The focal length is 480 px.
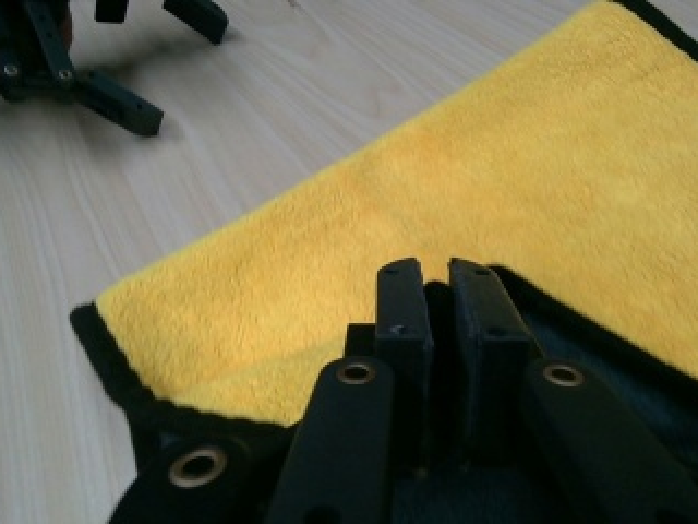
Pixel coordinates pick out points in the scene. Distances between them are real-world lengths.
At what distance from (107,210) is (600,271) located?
0.24 meters

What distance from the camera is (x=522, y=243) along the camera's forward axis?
18.1 centimetres

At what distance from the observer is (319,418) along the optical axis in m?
0.06

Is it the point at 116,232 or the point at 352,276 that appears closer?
the point at 352,276

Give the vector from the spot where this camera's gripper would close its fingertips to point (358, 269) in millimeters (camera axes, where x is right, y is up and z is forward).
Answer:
(-13, 3, 81)

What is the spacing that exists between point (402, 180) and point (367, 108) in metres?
0.07

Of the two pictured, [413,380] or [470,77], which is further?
[470,77]

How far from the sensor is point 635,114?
20.5 centimetres

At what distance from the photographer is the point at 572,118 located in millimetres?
210

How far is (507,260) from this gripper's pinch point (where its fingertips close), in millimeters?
81

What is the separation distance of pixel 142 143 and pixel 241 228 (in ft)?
0.41

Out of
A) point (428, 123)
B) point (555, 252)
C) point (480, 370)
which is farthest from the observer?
point (428, 123)

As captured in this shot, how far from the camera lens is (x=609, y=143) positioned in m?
0.20

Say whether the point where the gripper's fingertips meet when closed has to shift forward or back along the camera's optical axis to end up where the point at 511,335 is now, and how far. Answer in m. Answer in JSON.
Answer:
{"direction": "back", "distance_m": 0.039}

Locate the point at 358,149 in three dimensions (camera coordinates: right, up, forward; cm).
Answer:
(0.5, 5.8, 24.3)

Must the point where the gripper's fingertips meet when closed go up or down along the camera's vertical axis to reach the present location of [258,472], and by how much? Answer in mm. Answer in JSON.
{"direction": "down", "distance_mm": 20}

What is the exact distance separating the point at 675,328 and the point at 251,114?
9.34 inches

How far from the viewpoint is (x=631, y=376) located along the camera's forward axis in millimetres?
146

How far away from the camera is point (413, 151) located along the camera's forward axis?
8.53 inches

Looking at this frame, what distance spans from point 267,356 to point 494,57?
0.675 feet

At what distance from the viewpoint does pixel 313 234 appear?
0.21 metres

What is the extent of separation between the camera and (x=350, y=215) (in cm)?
20.9

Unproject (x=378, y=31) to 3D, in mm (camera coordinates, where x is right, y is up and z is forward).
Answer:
(19, 147, 301)

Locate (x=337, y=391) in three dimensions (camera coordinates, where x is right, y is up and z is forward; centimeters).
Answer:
(-0.2, -1.8, 6.7)

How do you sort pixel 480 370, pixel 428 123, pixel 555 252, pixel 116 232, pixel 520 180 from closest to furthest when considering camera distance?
pixel 480 370 → pixel 555 252 → pixel 520 180 → pixel 428 123 → pixel 116 232

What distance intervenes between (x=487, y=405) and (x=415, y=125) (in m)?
0.17

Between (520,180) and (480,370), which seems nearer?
(480,370)
